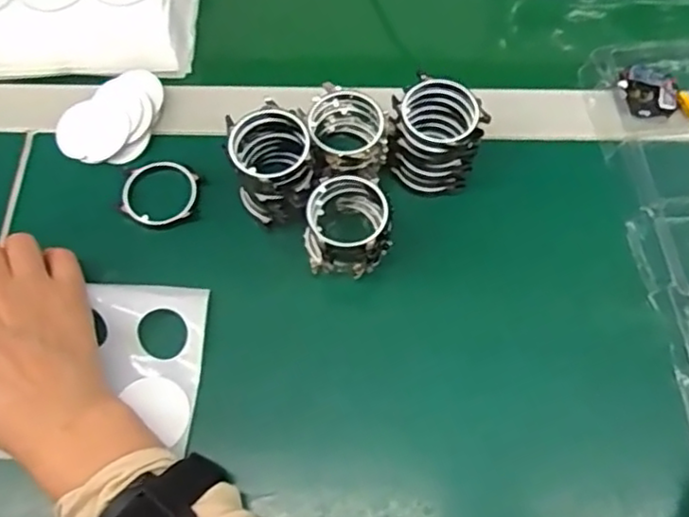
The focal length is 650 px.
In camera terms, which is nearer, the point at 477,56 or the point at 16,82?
the point at 16,82

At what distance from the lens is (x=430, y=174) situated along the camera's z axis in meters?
0.404

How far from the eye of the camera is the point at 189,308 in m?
0.379

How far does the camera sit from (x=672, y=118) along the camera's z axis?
1.433ft

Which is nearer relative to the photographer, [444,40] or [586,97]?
[586,97]

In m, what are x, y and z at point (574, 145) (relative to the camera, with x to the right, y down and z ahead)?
(0.152, -0.075, 0.432)

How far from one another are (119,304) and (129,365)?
37 millimetres

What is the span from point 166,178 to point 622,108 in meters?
0.307

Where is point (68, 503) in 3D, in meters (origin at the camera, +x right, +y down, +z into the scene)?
(-0.124, 0.110, 0.295)

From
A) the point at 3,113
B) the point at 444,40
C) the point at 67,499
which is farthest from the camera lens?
the point at 444,40

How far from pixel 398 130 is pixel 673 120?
0.193m

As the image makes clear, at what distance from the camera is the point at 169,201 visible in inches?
16.09

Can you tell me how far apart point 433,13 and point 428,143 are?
0.305m

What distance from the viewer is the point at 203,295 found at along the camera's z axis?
38.5 cm

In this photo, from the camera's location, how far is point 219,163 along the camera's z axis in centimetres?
41.9

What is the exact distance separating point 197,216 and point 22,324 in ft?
0.400

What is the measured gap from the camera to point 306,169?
37.3 cm

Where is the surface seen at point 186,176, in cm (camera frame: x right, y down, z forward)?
(-10.0, -5.2, 41.7)

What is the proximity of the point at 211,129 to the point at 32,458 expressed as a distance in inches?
9.16

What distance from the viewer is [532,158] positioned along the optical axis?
1.400ft

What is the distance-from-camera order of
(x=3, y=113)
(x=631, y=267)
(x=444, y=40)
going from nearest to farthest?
1. (x=631, y=267)
2. (x=3, y=113)
3. (x=444, y=40)

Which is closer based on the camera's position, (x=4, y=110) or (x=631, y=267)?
(x=631, y=267)

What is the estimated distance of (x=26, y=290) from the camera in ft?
1.117
